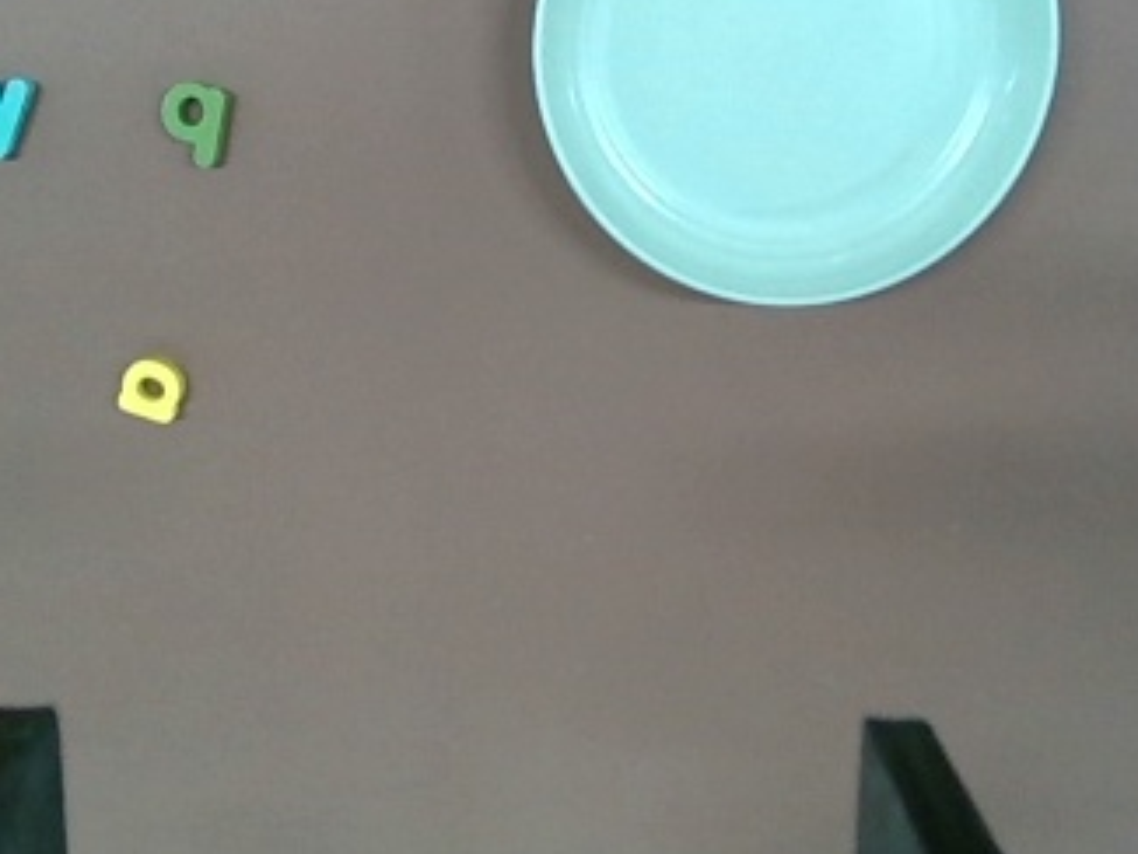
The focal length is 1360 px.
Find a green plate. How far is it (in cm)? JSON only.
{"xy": [796, 40], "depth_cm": 53.2}
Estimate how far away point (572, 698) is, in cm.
59.8
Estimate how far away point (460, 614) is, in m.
0.591
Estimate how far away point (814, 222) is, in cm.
54.3
